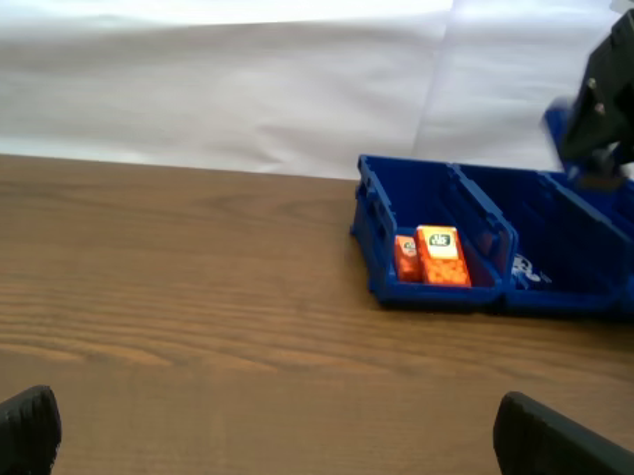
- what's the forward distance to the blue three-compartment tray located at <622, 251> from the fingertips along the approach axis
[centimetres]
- That'd be 28 centimetres.
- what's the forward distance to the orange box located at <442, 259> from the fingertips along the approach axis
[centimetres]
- That'd be 28 centimetres.
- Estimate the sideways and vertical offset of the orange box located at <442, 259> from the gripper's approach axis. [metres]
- Shift 0.13 metres right and 0.10 metres down.
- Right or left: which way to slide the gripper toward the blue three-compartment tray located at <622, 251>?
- Right, I think.
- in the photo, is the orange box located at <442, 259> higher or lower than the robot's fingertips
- The orange box located at <442, 259> is higher in the photo.
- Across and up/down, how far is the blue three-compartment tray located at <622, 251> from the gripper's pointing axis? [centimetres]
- Go 27 centimetres right and 9 centimetres down.
